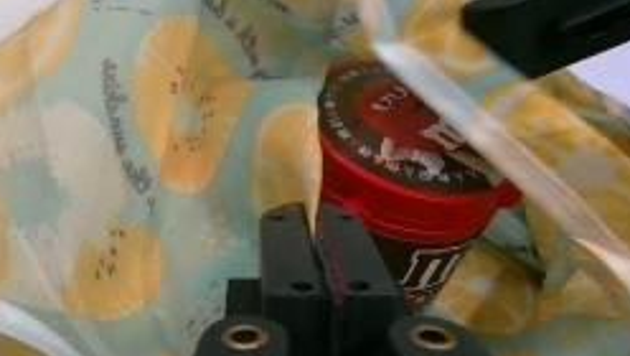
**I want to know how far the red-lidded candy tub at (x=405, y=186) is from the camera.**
5.5in

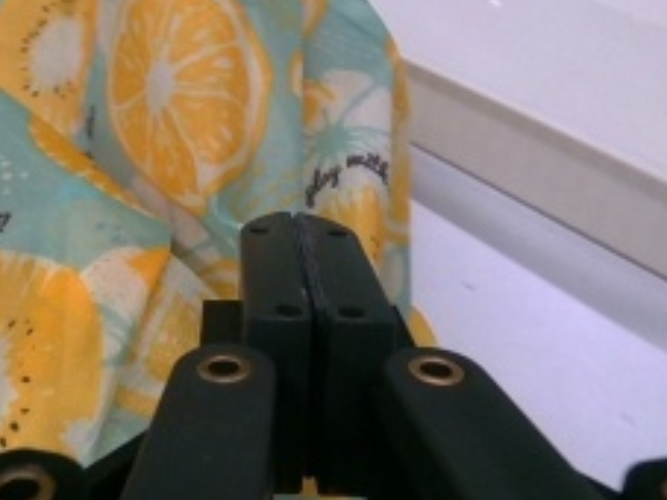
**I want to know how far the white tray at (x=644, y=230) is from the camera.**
7.8in

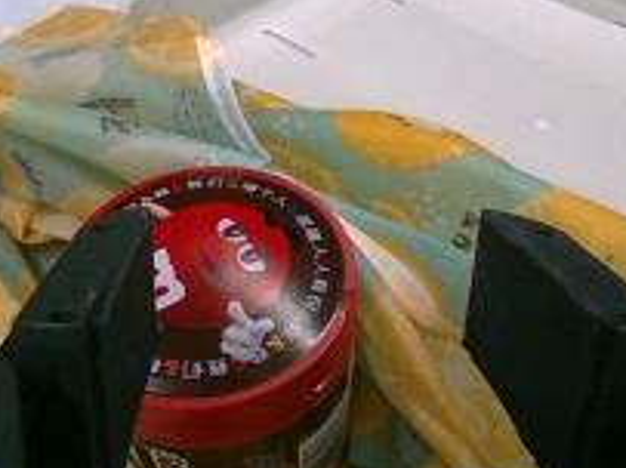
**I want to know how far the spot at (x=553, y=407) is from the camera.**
3.3in

